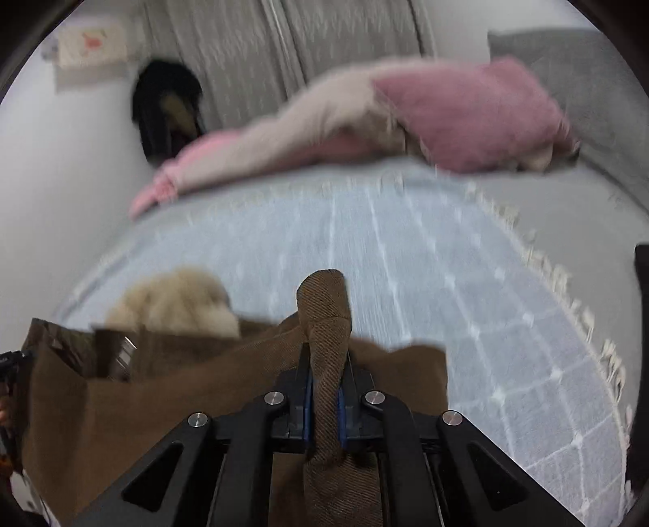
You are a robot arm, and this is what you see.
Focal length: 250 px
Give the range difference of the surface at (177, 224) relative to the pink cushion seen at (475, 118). About 0.150 m.
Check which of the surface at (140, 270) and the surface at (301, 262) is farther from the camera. The surface at (140, 270).
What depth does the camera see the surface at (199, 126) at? About 1.561 m.
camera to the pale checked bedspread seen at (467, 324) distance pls About 0.206 m.
